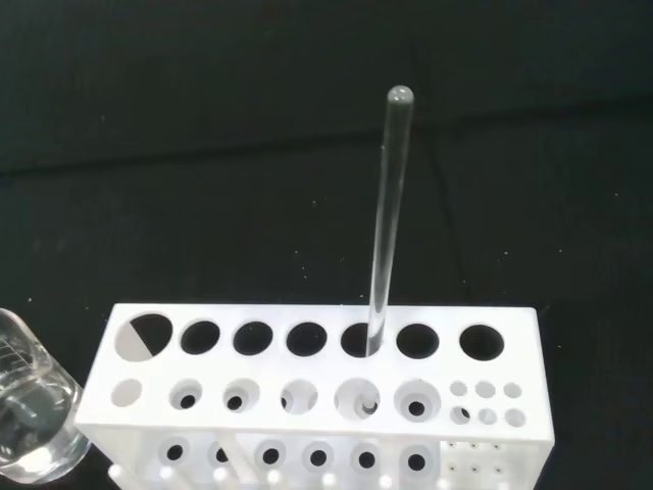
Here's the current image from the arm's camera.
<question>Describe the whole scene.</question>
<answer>A white plastic rack with rows of round holes stands on a dark surface. A clear, thin glass piece with a rounded end sticks up from one of the holes. Part of a clear glass container is visible at the left edge.</answer>
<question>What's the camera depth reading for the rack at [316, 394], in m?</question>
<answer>0.305 m</answer>
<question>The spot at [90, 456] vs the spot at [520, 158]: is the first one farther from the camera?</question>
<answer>nope</answer>
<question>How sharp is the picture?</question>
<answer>Somewhat soft and grainy</answer>
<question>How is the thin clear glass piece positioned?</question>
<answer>Upright, leaning slightly</answer>
